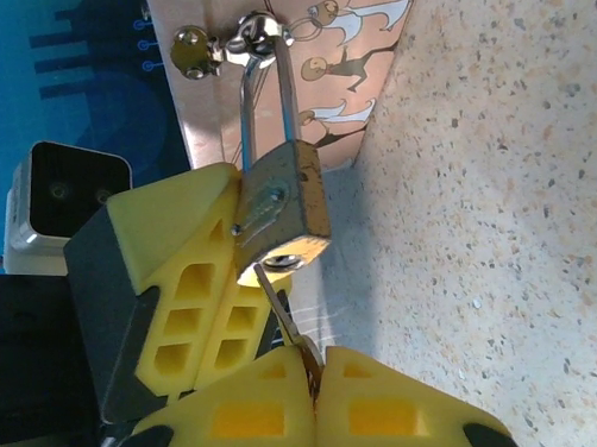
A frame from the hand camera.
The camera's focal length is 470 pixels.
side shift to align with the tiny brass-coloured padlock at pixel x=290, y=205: Left 0.6 cm
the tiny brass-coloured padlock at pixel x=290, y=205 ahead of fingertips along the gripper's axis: 2.4 cm
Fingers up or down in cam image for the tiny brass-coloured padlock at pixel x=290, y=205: Up
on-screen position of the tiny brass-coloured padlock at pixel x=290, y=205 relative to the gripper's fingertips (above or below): Above
